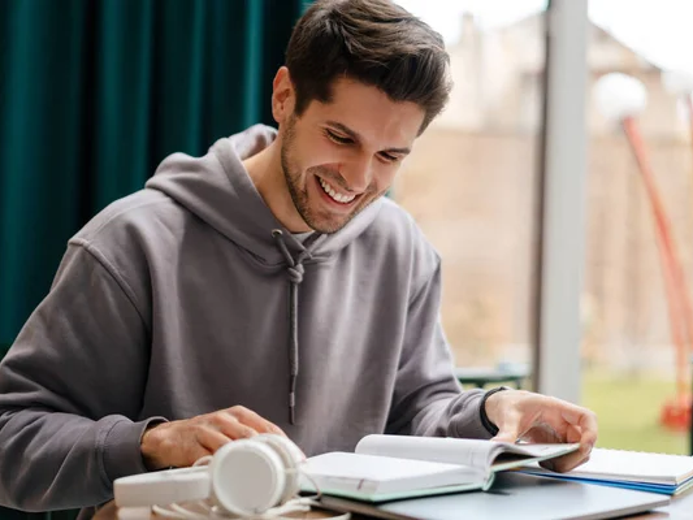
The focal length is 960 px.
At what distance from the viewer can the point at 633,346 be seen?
177 inches

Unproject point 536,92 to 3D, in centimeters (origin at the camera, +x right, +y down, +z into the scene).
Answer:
(59, -52, 299)

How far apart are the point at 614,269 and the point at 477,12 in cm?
170

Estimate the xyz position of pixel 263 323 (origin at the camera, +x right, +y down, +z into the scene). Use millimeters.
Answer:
(-120, 91, 1388)

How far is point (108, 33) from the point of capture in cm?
214

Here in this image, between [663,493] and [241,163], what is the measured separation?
2.48ft

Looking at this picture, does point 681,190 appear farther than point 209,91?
Yes

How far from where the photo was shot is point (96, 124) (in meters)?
2.15

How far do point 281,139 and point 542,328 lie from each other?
1638 mm

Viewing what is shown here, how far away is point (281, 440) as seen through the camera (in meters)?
0.87

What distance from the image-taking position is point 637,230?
4.26m

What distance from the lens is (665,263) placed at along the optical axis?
12.1ft

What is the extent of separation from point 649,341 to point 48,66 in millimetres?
3128

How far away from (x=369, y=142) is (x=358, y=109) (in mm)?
48

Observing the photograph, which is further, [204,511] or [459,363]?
[459,363]

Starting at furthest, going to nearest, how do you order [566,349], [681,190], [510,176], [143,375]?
1. [681,190]
2. [510,176]
3. [566,349]
4. [143,375]

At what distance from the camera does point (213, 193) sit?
1.42 meters

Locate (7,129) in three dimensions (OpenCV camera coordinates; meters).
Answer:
(-0.74, -0.28, 2.10)

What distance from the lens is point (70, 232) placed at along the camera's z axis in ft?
7.06

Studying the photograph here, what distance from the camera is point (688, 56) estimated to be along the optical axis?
3.49 metres

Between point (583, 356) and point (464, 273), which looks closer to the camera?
point (583, 356)

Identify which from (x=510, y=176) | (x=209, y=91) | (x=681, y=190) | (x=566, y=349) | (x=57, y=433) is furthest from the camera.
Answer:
(x=681, y=190)

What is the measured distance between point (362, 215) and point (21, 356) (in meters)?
0.60
